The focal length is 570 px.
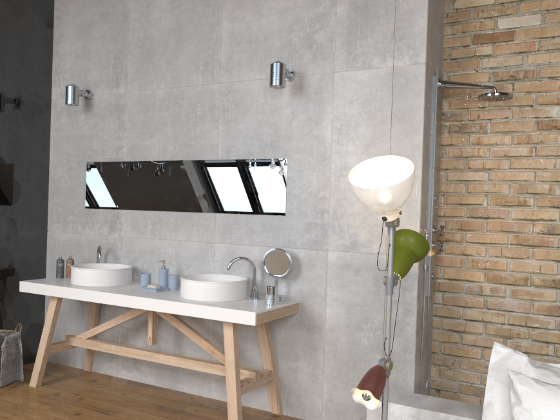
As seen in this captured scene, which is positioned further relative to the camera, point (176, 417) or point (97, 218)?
point (97, 218)

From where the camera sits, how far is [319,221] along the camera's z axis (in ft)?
12.0

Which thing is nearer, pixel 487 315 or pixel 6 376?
pixel 487 315

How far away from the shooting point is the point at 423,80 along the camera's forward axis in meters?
2.73

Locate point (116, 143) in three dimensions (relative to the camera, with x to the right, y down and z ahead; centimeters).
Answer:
(-129, -52, 450)

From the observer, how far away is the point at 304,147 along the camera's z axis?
372cm

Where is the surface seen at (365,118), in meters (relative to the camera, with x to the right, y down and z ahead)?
(0.53, -0.56, 3.53)

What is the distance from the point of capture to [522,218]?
8.25 feet

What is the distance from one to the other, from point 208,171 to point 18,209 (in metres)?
1.72

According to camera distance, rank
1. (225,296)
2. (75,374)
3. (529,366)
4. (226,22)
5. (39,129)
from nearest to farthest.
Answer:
(529,366) < (225,296) < (226,22) < (75,374) < (39,129)

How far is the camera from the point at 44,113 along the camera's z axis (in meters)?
4.80

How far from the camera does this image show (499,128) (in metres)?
2.57

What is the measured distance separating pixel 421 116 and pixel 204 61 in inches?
76.4

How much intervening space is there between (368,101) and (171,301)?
1.72 m

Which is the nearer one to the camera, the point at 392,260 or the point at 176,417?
the point at 392,260

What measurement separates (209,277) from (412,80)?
76.8 inches

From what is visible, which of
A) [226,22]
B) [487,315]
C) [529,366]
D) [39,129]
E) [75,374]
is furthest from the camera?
[39,129]

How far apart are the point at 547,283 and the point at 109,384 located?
3160 mm

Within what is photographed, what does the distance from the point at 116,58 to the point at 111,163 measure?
2.74 feet

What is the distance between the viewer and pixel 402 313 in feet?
9.03

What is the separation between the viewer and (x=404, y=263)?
2.47 meters

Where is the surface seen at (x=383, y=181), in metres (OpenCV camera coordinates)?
(0.43, -0.12, 2.41)

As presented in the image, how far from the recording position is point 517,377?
2.09 m
